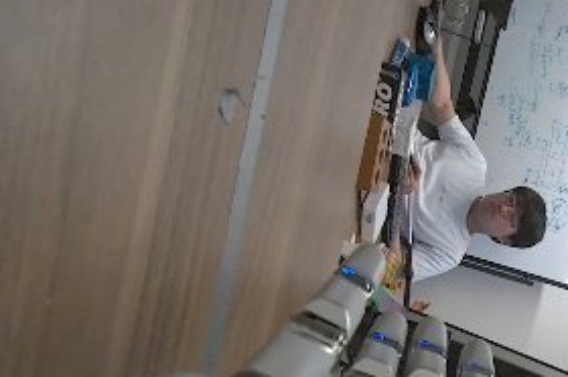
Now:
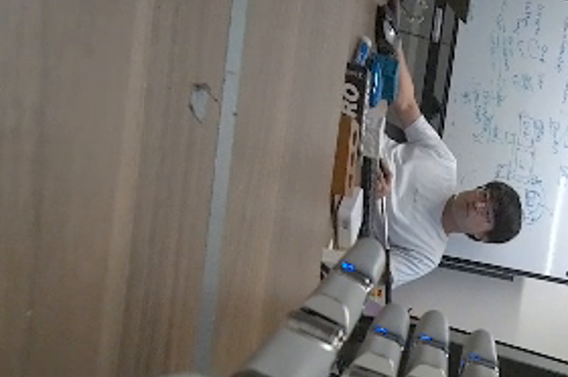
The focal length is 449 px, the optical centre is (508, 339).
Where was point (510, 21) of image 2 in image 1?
[551, 28]
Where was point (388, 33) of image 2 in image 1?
[428, 34]
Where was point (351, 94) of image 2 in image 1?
[385, 93]
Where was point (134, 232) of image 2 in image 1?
[156, 228]
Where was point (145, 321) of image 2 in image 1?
[159, 311]
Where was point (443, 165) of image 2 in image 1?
[472, 165]
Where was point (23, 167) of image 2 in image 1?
[54, 168]
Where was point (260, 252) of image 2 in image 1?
[279, 247]
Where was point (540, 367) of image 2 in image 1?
out of view
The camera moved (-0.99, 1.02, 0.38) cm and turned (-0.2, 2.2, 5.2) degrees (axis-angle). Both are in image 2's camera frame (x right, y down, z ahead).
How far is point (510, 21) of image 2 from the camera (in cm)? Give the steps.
Match in image 1: (551, 28)
Lens distortion: small, but non-square pixels can throw off triangulation
Depth by eye ≈ 198.3 cm
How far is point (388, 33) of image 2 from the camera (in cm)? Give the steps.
Match in image 1: (428, 34)
Lens distortion: small, but non-square pixels can throw off triangulation
Depth by eye ≈ 93.2 cm
